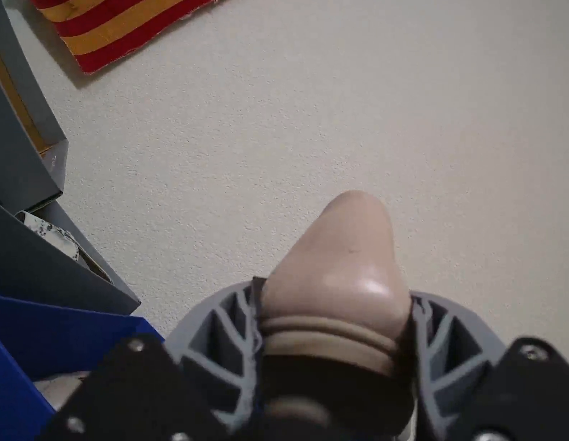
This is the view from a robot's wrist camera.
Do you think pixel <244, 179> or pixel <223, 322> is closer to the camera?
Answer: pixel <223, 322>
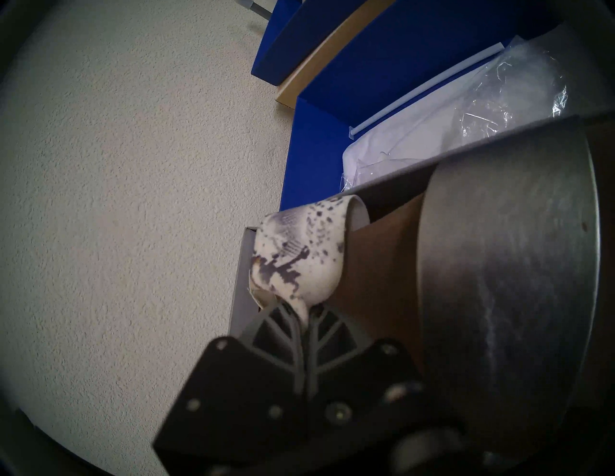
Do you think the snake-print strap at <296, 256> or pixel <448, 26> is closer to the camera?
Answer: the snake-print strap at <296, 256>
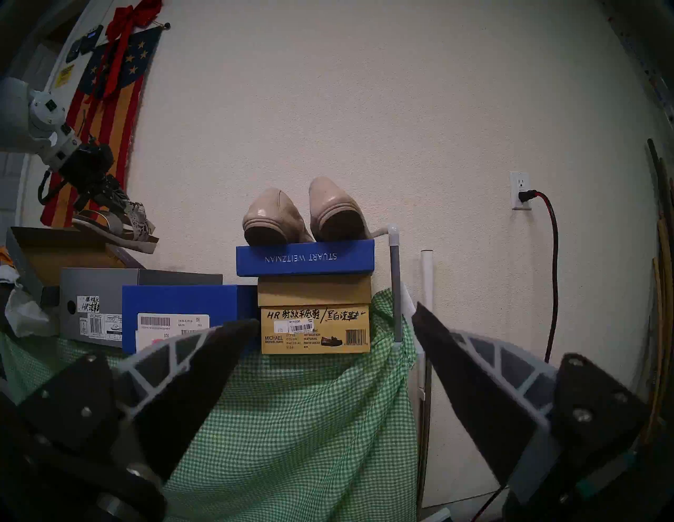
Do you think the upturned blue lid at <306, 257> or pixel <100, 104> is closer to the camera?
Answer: the upturned blue lid at <306, 257>
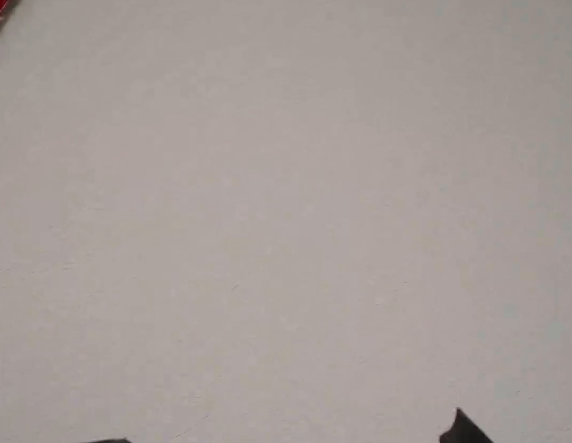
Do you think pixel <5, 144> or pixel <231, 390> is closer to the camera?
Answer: pixel <231, 390>
